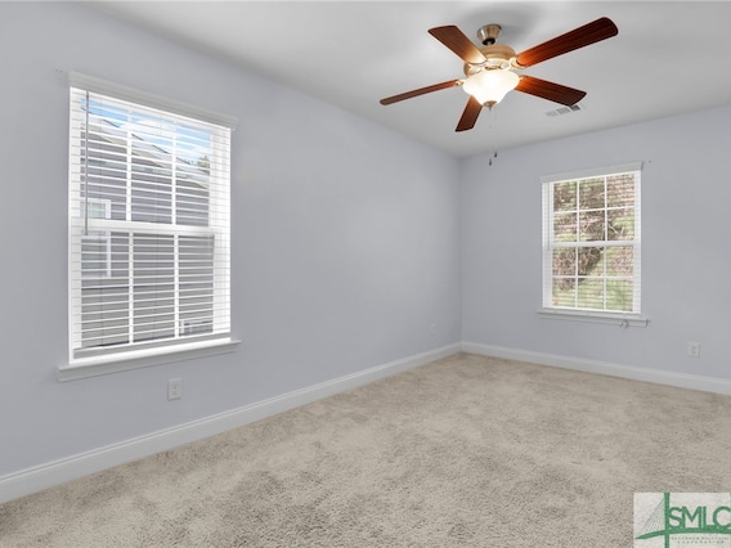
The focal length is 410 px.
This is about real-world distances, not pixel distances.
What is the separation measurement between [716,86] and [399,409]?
3534 mm

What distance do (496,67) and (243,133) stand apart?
171 cm

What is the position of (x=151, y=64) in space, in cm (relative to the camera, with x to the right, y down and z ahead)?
(-129, -126, 243)

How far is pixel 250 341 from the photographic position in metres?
2.96

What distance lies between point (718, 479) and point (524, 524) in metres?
1.24

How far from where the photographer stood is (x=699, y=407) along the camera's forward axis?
3.36 meters

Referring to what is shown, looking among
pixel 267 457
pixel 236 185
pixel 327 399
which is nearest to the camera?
pixel 267 457

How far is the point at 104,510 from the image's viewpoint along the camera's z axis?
1880 millimetres

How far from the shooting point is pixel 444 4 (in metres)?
2.19

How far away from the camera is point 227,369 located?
2816mm

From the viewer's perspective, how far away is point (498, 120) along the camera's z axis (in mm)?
3938

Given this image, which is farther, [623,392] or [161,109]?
[623,392]

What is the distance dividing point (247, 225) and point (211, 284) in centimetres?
49

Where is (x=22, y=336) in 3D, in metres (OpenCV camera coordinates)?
(-1.70, 0.31, 1.98)

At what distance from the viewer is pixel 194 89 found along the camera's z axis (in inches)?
104

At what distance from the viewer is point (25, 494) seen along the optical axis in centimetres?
197

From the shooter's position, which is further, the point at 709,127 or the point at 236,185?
the point at 709,127

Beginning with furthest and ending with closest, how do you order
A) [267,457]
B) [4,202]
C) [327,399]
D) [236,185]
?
1. [327,399]
2. [236,185]
3. [267,457]
4. [4,202]

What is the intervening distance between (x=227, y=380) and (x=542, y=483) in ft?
6.64

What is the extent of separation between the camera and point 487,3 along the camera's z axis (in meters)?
2.19

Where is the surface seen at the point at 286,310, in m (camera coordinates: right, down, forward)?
(-0.63, 0.29, 3.22)

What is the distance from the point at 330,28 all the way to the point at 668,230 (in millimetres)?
3588

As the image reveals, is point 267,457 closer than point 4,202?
No
